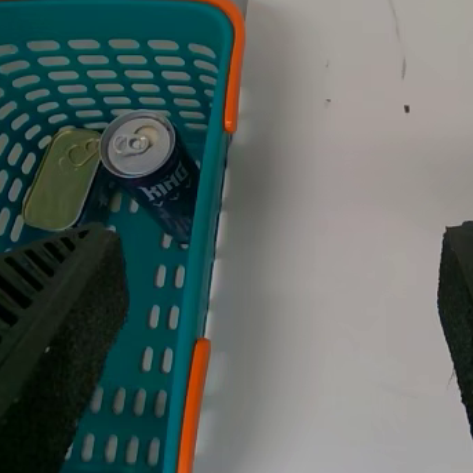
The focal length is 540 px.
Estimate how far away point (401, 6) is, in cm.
43.2
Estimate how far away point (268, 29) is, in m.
0.429
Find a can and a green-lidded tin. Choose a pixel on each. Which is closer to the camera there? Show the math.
Can: pixel (145, 155), depth ≈ 37.5 cm
Green-lidded tin: pixel (68, 196), depth ≈ 48.2 cm
Compare the depths: 37.5 < 48.2
Closer to the camera: can
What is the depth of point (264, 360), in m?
0.333
